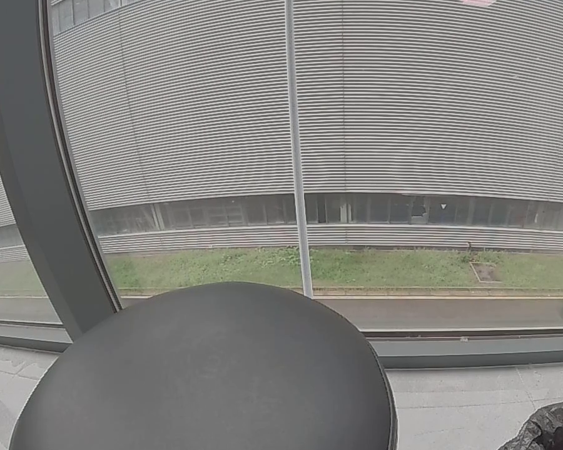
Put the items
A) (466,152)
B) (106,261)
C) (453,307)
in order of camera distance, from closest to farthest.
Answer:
(466,152) → (453,307) → (106,261)

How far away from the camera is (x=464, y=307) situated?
69.6 cm

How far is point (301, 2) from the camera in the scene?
1.822 feet

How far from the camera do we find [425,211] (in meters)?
0.642

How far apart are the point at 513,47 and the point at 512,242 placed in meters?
0.416

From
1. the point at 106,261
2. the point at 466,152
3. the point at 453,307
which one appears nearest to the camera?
the point at 466,152

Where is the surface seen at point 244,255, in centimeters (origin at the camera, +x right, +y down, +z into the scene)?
(-8.8, 7.0, 76.9)

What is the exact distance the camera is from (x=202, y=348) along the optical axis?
9.30 inches

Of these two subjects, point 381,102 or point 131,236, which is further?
point 131,236

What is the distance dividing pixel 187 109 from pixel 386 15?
0.417m

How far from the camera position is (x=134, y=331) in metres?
0.264

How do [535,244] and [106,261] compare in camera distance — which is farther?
[106,261]

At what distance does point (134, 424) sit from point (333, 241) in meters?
0.578

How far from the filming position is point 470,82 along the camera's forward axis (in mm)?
531

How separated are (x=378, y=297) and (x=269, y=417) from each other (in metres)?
0.613

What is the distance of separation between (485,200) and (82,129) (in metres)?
0.919

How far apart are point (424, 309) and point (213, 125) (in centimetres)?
63.6

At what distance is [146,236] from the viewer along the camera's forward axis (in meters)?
0.806

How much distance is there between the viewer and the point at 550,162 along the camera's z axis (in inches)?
21.02

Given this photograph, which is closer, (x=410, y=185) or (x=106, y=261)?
(x=410, y=185)

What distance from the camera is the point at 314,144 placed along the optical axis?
2.114 feet

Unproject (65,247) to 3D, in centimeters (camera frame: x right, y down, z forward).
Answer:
(-48.8, 3.1, 68.8)

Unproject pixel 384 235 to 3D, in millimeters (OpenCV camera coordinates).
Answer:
(221, 19, 680)
